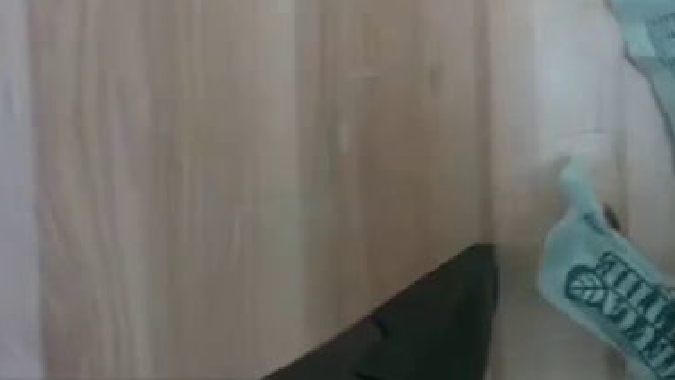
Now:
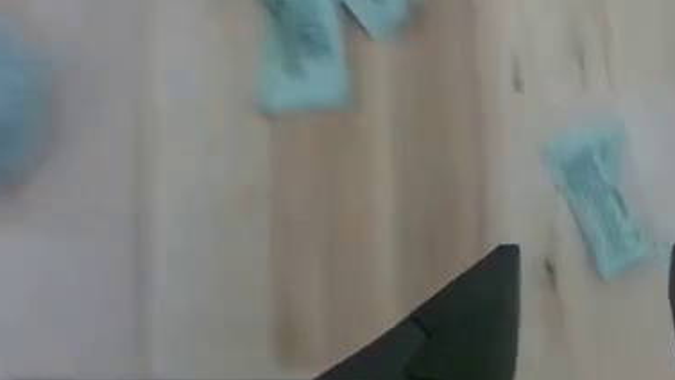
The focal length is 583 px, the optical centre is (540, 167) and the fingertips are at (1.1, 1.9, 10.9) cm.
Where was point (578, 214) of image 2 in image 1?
[674, 116]
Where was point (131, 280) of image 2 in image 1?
out of view
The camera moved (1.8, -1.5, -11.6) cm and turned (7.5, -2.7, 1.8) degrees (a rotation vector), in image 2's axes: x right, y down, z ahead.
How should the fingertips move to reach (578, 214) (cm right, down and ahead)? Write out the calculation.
In image 1: (674, 116)
Lens distortion: small
Corrected for the turn = (674, 116) rotated by (-7.5, 2.7, -1.8) degrees = (702, 188)
Shift in x = 702 − 578 = 124 px
Pixels from centre = 702 − 540 = 162 px
Depth = (focal length × move right − pixels from centre × move ahead) / shift = (583 × 1.8 − 162 × (-11.6)) / 124 = (1049.4 − (-1879.2)) / 124 = 2928.6 / 124 = 23.6 cm
Right of the camera = (x − centre x) × depth / focal length = (578 − 540) × 23.6 / 583 = 1.5 cm
Down from the camera = (y − centre y) × depth / focal length = (214 − 167) × 23.6 / 583 = 1.9 cm
From the fingertips = (right, down, depth) − fingertips = (1.5, 1.9, 23.6) − (1.1, 1.9, 10.9) = (0.4, 0.0, 12.7) cm
Would closing now pinch that exact spot? no
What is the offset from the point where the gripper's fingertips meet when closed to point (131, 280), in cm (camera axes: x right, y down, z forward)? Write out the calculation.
In image 1: out of view, so can't triangulate
Estimated depth ≈ 21.5 cm
Right of the camera ≈ -15.3 cm
Down from the camera ≈ 4.2 cm
From the fingertips = (right, down, depth) − fingertips = (-15.3, 4.2, 21.5) − (1.1, 1.9, 10.9) = (-16.4, 2.3, 10.6) cm
Would closing now pinch that exact spot? no
